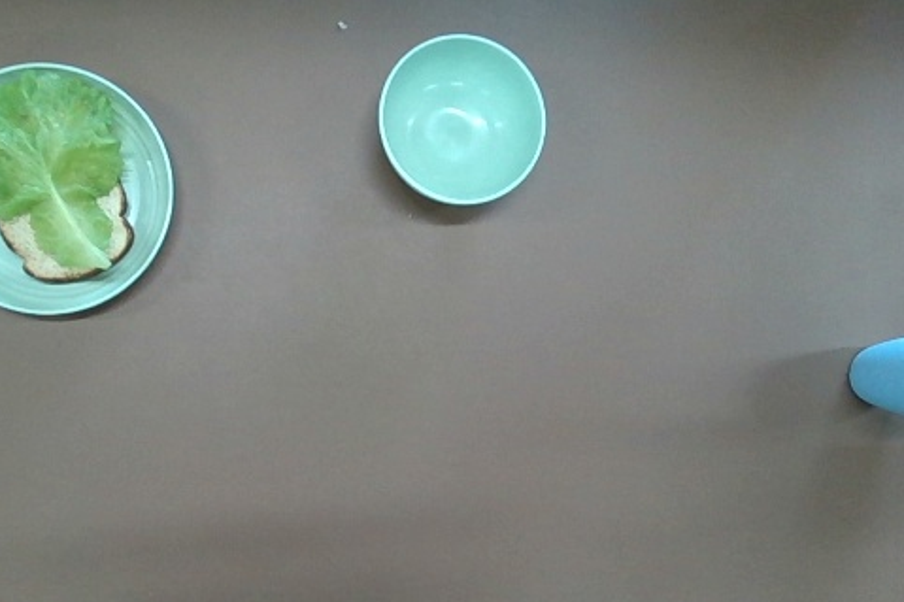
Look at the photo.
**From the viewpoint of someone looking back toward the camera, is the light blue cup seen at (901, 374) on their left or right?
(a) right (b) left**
b

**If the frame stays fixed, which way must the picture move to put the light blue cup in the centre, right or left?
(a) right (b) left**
b

